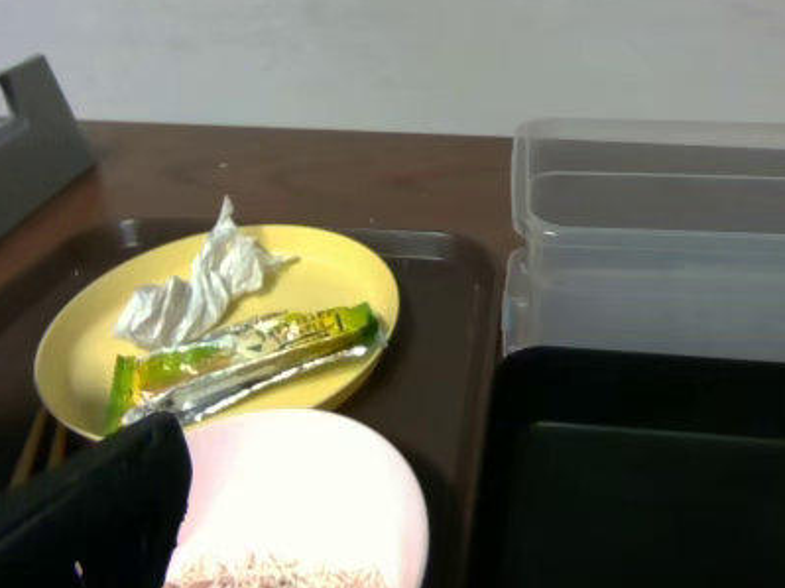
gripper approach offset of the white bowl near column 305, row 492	0.114 metres
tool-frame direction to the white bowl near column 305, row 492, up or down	down
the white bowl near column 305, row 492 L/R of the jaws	left
